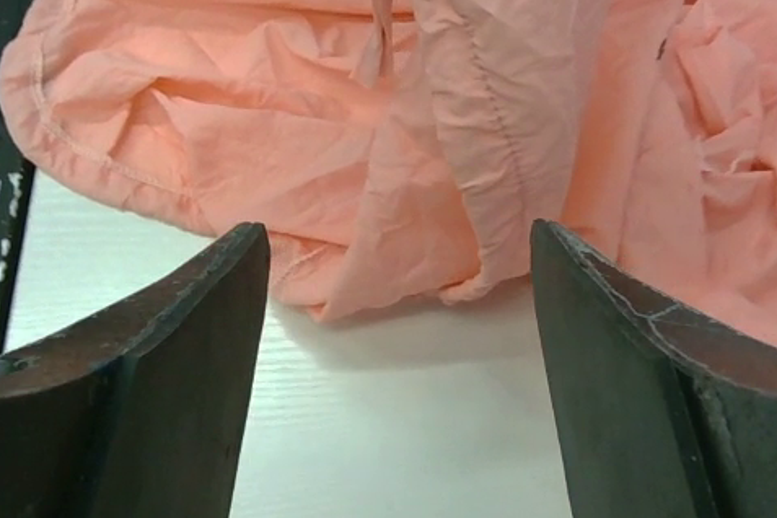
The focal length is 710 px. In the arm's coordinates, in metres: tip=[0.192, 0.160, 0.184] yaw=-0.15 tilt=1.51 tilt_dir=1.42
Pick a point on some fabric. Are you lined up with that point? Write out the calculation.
Fabric: at (569, 83)
Going straight down, the gripper lands at: (340, 443)
Error right in the picture ≈ 0.051 m
Error up in the picture ≈ 0.062 m
Picture right, in the arm's axes = (cos(yaw), sin(yaw)) = (cos(-0.15), sin(-0.15)) = (0.989, -0.149)
Picture up, in the arm's axes = (-sin(yaw), cos(yaw)) = (0.149, 0.989)
Move = error right · picture right + error up · picture up = 0.051 · (0.989, -0.149) + 0.062 · (0.149, 0.989) = (0.060, 0.054) m
Goal = tip + move = (0.192, 0.160) + (0.060, 0.054) = (0.252, 0.214) m
Distance to move = √(0.060² + 0.054²) = 0.081 m
Lined up (within 0.02 m)? 0.081 ≥ 0.02, so no
